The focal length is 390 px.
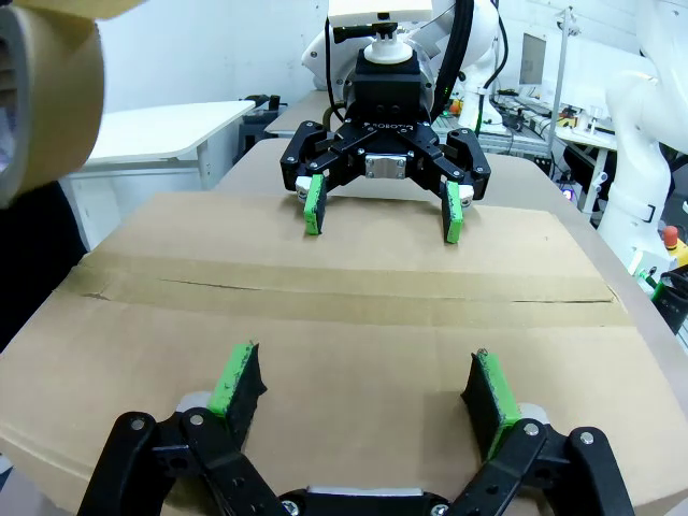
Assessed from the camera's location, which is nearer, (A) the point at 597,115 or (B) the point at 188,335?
(B) the point at 188,335

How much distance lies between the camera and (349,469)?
12.0 cm

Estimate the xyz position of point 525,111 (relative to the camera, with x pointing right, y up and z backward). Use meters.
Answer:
(1.016, 0.857, -1.917)

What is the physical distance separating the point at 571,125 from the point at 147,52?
7.347ft

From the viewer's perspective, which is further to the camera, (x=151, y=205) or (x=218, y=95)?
(x=218, y=95)

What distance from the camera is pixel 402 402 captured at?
144 mm

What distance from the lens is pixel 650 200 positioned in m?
0.519

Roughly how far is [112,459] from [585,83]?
2038 millimetres

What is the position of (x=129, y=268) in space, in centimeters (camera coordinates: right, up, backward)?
(-13.2, -0.3, -21.6)

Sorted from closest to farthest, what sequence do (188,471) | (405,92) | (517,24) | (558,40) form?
(188,471)
(405,92)
(558,40)
(517,24)

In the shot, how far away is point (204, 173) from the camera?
42.61 inches

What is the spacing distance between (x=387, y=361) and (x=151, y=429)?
102mm

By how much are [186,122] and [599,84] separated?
1.771m

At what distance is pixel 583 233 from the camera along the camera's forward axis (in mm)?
487

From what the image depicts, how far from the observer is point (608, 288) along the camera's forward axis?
8.06 inches

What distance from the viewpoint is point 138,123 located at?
111.7 centimetres

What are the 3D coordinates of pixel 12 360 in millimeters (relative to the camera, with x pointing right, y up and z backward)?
(-169, -49, -142)

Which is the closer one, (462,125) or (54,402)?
(54,402)

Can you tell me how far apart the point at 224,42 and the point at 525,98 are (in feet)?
7.523

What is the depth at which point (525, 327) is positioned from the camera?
0.586 ft

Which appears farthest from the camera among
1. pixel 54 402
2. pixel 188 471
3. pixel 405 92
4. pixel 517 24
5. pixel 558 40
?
pixel 517 24

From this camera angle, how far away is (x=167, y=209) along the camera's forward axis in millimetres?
283

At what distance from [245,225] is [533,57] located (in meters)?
2.489
